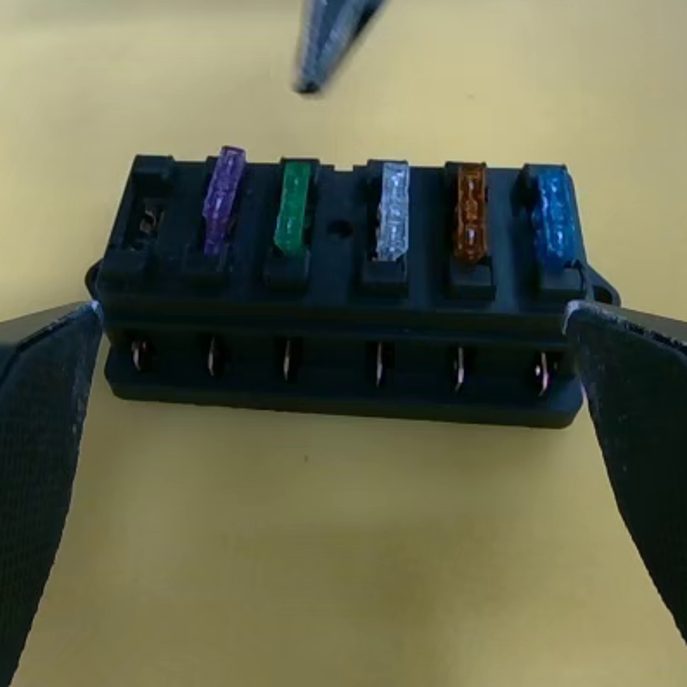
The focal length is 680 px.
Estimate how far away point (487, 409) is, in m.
0.127
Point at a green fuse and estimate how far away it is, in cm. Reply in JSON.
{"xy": [295, 184], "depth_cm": 12.9}
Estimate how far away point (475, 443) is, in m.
0.131
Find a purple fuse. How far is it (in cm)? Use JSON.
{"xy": [232, 158], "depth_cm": 13.5}
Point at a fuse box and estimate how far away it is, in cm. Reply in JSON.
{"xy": [398, 289], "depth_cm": 11.9}
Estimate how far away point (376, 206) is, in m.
0.126
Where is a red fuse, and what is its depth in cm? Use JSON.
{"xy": [471, 232], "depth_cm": 12.0}
